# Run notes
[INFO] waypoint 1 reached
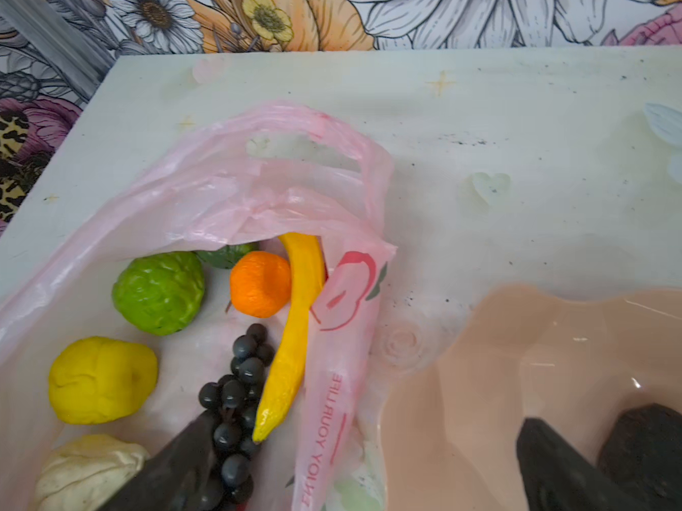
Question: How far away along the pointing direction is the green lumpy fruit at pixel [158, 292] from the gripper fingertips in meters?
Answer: 0.18 m in the pointing direction.

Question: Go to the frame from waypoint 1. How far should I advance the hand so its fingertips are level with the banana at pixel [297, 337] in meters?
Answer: Approximately 0.15 m.

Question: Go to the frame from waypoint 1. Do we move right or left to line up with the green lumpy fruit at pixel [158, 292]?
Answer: Confirmed: left.

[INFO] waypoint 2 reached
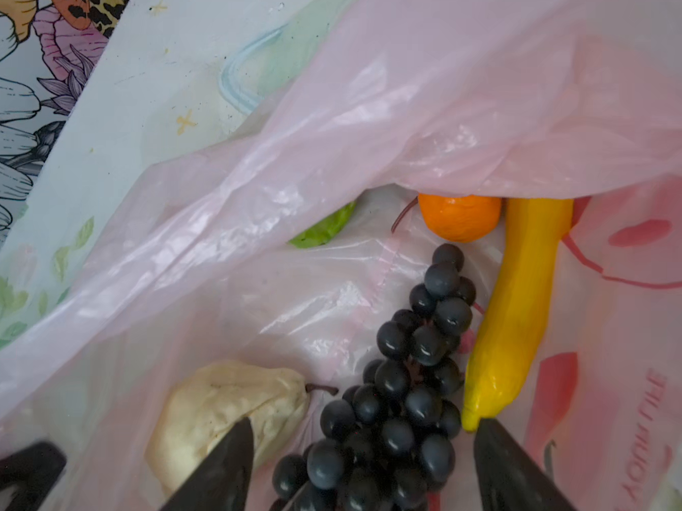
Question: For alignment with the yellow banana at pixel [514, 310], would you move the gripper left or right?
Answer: Right, as far as I can tell.

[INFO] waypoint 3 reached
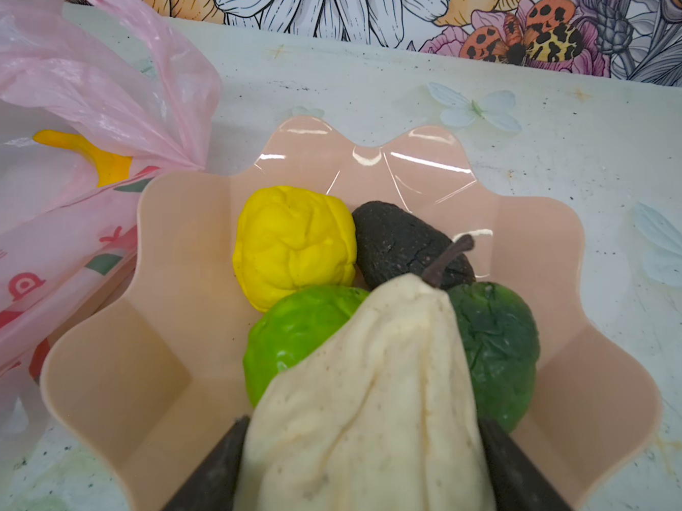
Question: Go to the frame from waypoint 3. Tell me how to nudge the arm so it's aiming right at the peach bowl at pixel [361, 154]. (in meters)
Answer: Needs 0.00 m to the right and 0.03 m up to point at the peach bowl at pixel [361, 154].

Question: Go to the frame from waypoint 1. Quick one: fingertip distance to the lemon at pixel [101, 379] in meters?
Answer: Estimated at 0.27 m.

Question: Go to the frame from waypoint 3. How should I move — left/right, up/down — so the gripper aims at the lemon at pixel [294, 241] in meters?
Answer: Approximately 0.03 m to the left and 0.01 m up.

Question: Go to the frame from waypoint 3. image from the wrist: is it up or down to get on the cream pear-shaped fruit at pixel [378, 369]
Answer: Move the hand up.

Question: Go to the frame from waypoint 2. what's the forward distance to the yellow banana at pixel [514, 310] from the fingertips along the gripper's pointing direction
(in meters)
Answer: 0.08 m.

